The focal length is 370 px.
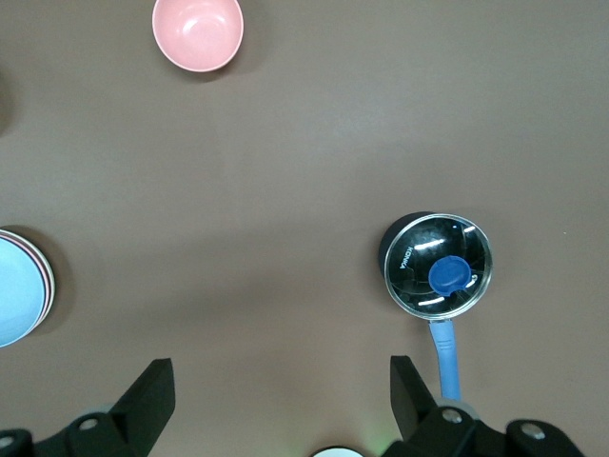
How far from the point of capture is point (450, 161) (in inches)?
24.78

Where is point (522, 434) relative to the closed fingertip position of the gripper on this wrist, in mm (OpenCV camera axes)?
(66, -7, -70)

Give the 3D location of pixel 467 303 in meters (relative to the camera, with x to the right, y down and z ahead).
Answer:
(0.264, 0.120, 0.601)

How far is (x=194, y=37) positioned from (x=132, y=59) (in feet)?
0.36

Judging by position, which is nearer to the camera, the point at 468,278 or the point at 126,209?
the point at 468,278

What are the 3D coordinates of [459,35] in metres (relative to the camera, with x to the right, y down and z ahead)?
(0.248, -0.317, 0.595)

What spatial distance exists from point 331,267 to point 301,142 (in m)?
0.22

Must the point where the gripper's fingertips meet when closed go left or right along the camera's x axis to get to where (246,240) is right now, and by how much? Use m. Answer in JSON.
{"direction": "left", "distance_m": 0.095}

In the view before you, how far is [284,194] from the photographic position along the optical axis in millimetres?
639

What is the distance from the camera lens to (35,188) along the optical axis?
64.0cm

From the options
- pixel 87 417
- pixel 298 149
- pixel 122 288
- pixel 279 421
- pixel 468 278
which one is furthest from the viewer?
pixel 279 421

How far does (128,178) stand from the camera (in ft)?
2.09

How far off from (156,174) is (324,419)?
1.824ft

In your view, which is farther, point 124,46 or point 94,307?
point 94,307

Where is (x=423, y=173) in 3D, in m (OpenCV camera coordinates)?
(0.201, -0.097, 0.634)

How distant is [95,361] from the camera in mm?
695

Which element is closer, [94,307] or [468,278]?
[468,278]

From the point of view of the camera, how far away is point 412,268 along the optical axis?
1.934 ft

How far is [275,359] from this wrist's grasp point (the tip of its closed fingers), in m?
0.56

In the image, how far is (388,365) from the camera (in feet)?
2.27

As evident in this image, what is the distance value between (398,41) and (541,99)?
0.26m

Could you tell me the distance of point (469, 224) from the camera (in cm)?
57.4

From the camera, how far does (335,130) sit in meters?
0.62

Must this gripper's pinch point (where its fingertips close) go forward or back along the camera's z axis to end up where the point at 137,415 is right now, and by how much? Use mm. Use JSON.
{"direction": "back", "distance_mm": 46}

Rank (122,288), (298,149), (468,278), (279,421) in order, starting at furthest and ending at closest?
(279,421) → (122,288) → (298,149) → (468,278)

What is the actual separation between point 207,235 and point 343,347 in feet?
1.06

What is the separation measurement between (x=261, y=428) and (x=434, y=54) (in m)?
0.75
